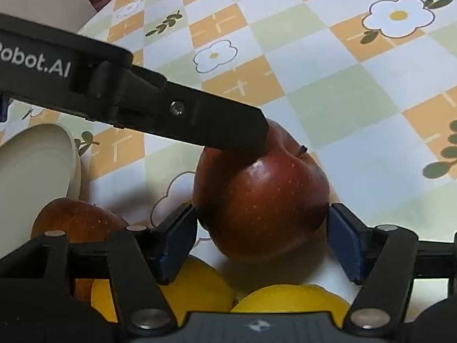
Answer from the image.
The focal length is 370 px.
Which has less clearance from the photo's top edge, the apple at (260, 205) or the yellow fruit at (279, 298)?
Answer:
the apple
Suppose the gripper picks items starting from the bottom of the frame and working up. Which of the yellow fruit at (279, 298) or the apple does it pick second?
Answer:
the apple
